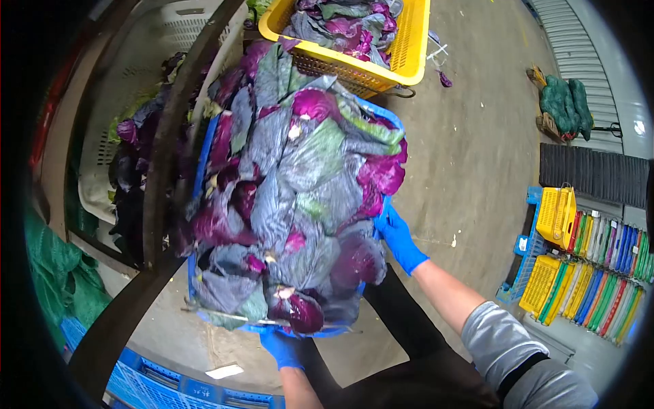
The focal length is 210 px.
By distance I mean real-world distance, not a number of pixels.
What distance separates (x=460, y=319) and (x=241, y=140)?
0.476 metres

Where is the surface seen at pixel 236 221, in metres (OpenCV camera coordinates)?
(-0.182, 0.025, 0.321)

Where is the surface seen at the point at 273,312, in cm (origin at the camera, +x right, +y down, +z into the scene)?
(-16.5, 24.5, 42.0)

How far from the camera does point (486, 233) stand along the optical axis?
1.231 meters

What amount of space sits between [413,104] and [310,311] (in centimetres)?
86.7

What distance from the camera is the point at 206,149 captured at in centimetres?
34.0

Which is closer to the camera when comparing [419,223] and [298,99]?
[298,99]

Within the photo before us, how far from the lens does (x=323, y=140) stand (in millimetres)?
391

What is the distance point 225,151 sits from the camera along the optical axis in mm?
340

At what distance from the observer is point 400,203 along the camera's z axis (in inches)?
34.37

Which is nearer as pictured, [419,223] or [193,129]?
[193,129]

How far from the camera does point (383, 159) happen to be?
48.9 cm

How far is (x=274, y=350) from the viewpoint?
15.65 inches

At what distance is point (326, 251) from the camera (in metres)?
0.385

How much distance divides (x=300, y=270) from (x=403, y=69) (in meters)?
0.608

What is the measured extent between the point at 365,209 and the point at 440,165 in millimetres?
645

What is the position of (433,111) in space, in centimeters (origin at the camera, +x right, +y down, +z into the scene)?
(42.6, -45.6, 86.4)

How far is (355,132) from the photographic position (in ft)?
1.319

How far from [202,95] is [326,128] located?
27.8 centimetres

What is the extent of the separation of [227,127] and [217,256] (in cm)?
24.3
